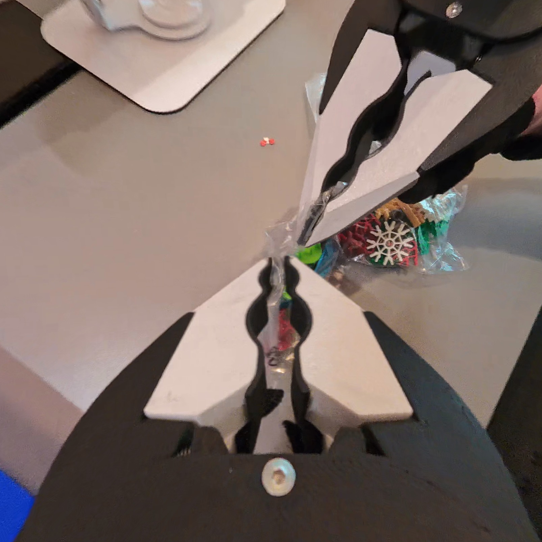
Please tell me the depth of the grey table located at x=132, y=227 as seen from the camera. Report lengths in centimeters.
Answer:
24.6 cm
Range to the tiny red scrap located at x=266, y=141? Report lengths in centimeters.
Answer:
28.1 cm
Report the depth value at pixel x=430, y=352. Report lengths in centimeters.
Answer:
23.2 cm
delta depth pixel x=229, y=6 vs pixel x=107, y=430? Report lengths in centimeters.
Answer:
26.7 cm
